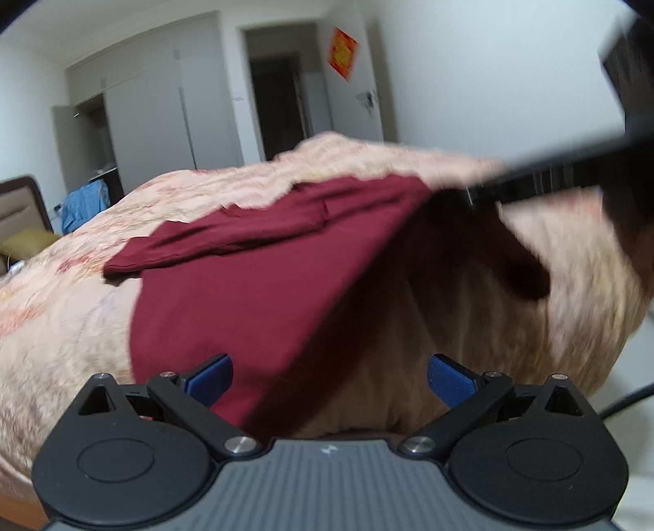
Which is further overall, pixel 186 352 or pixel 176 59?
pixel 176 59

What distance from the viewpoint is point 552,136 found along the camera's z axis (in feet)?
3.931

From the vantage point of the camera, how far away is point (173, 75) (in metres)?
2.298

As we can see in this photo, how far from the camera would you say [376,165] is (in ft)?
2.581

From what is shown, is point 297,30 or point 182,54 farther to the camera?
point 297,30

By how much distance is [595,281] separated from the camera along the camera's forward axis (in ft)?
0.839

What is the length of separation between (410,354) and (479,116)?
6.609 ft

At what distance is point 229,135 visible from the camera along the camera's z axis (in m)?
2.706

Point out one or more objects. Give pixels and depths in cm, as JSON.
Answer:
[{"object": "shirt", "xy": [245, 294], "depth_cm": 26.8}]

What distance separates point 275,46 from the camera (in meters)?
3.291

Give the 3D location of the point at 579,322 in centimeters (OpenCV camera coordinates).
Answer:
(26.2, 5.5, 23.4)

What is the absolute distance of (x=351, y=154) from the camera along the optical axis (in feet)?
3.348

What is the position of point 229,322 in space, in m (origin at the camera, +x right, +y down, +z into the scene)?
(-0.080, 0.046, 0.240)

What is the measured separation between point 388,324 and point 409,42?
8.620 ft

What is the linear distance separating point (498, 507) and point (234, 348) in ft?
0.695

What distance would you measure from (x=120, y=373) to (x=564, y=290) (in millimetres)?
438

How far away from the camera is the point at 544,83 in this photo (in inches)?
42.69

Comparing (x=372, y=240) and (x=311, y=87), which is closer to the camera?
(x=372, y=240)
